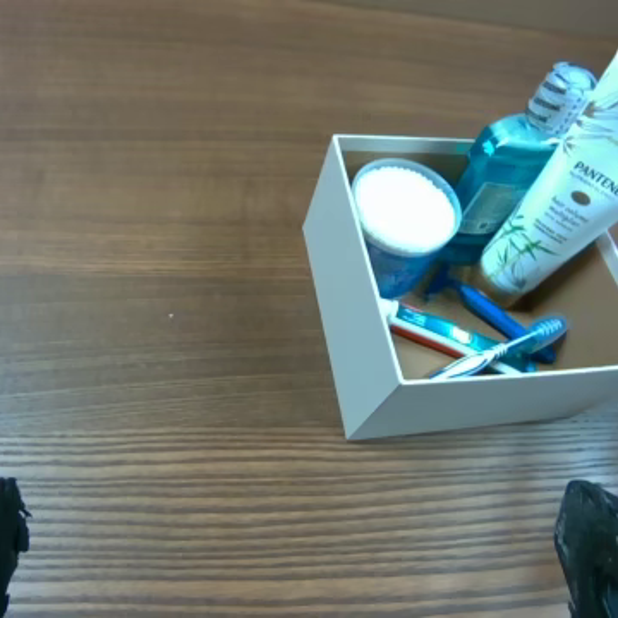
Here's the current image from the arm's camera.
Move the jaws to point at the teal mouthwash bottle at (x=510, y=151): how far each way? 14.5 centimetres to the right and 0.5 centimetres up to line up with the teal mouthwash bottle at (x=510, y=151).
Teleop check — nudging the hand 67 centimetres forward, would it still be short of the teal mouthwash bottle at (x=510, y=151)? no
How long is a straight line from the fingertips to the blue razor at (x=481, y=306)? Estimated at 37.7 centimetres.
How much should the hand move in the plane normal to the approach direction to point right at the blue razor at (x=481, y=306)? Aligning the claw with the blue razor at (x=481, y=306) in the end effector's frame takes 14.9 centimetres to the right and 11.8 centimetres down.
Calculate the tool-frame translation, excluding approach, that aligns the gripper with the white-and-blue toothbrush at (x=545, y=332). To center the white-and-blue toothbrush at (x=545, y=332) on the tool axis, the gripper moves 18.8 centimetres to the right and 12.4 centimetres down.
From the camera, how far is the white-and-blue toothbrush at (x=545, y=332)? 41.3 centimetres or so.
